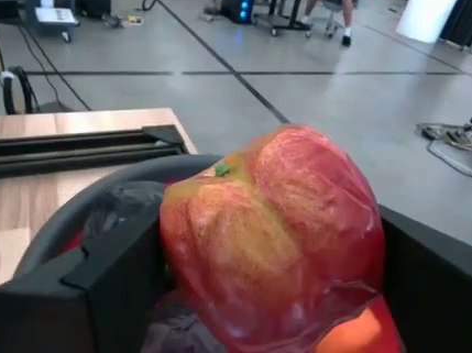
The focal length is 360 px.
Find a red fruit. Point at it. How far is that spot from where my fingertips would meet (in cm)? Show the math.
Where the fingertips would meet: pixel (269, 215), depth ≈ 10.9 cm
Red fruit: pixel (271, 228), depth ≈ 8.6 cm
Forward = object depth − fingertip depth = 8.6 − 10.9 = -2.3 cm
Right of the fingertips ≈ -0.2 cm
Down from the fingertips ≈ -0.1 cm
Distance = √(forward² + right² + down²) = √((-2.3)² + (-0.2)² + (-0.1)²) = 2.3 cm
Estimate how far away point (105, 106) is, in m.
2.387
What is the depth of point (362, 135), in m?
2.705
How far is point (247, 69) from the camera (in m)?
3.349
